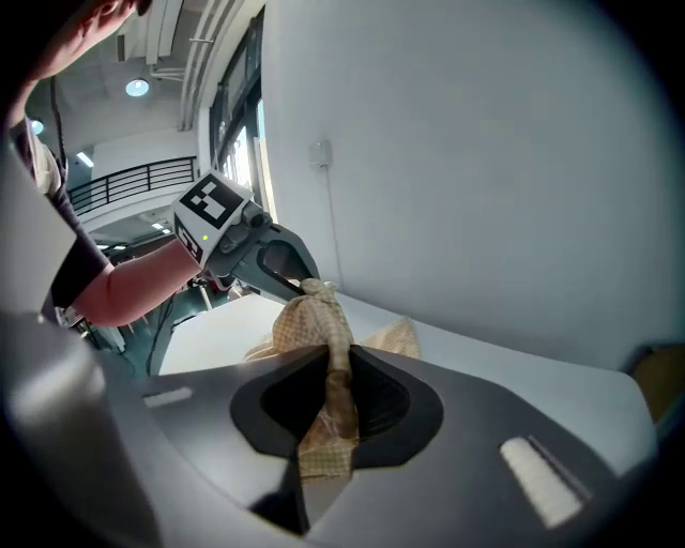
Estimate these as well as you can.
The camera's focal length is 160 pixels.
### Give me the range from the camera to point (438, 292). I need it in m. Answer in a sentence.
Point (438, 292) lies at roughly 0.381 m from the camera.

### Which sits further from the lens, point (472, 160) or point (366, 256)? Answer in a sentence.
Of point (366, 256) and point (472, 160), the one with the larger depth is point (366, 256).

### Camera distance of point (463, 334)? I need it in m. Answer in a sentence.
The image puts point (463, 334) at a depth of 0.349 m.

### How far from the camera would you say point (475, 352) is? I need it in m. Answer in a sentence.
The camera sees point (475, 352) at a depth of 0.231 m.

### For this image, is point (352, 288) less than 0.4 m away from the camera? True or false?
False.

### Guess how far point (480, 226) is from the lens. I need it in m. Answer in a sentence.
From where the picture was taken, point (480, 226) is about 0.278 m away.

